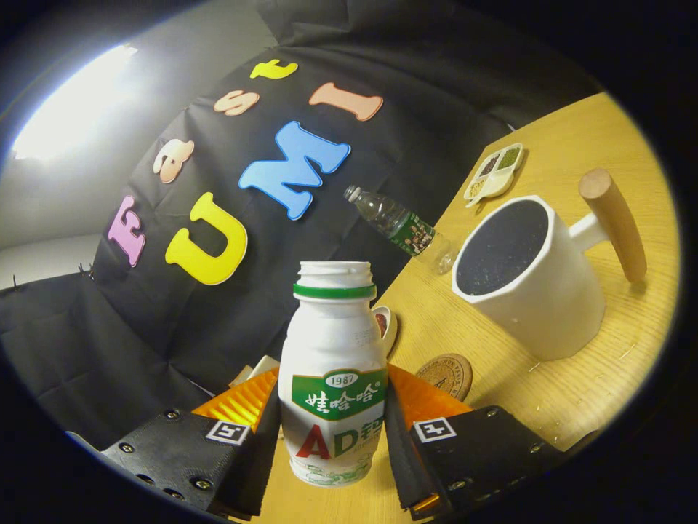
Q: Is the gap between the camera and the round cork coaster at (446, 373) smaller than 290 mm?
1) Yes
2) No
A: 1
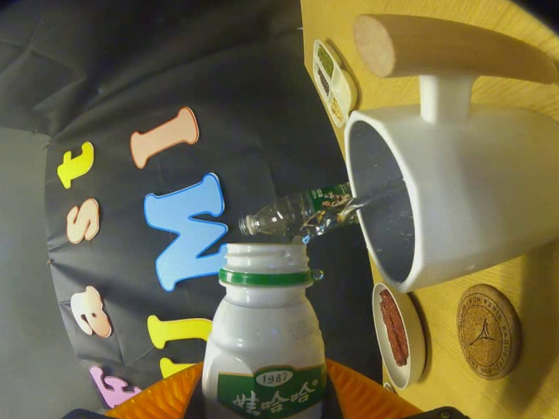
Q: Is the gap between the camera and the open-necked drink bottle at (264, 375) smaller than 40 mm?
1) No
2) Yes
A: 1
